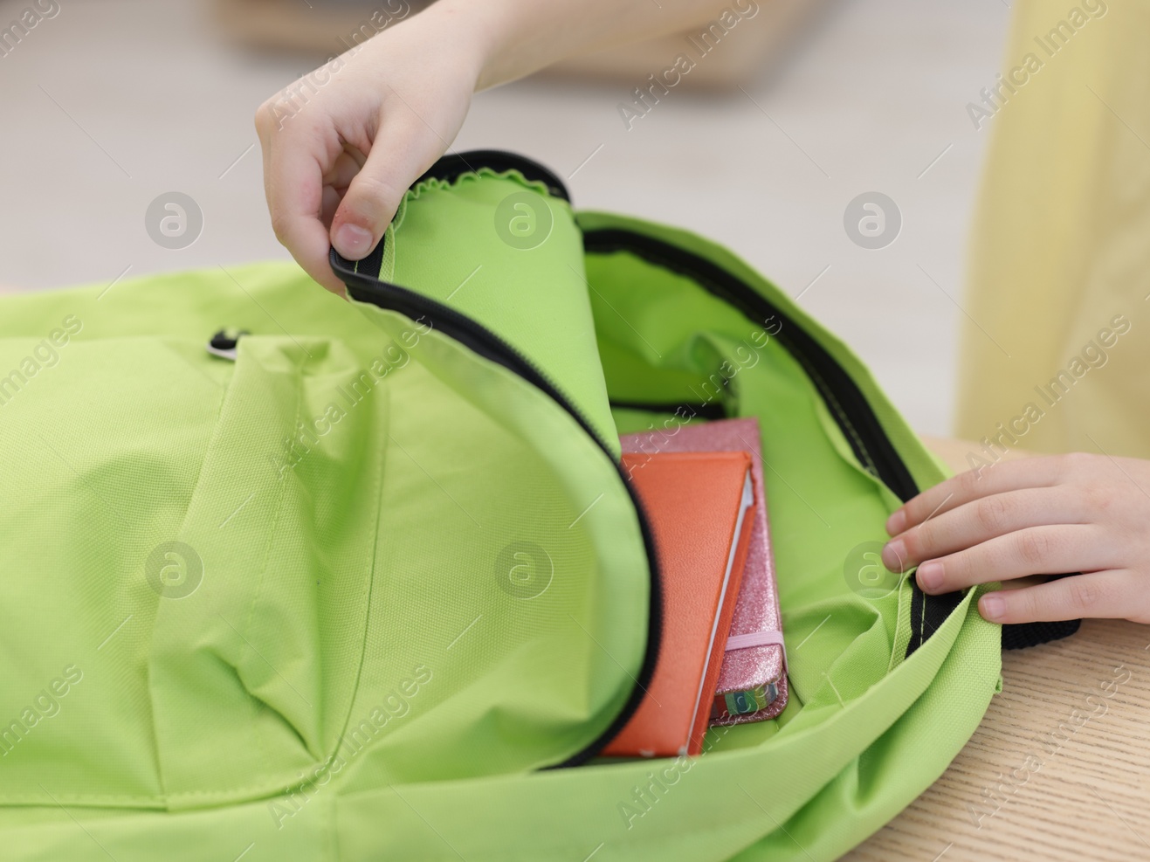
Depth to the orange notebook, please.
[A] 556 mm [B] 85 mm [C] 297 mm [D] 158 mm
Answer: A
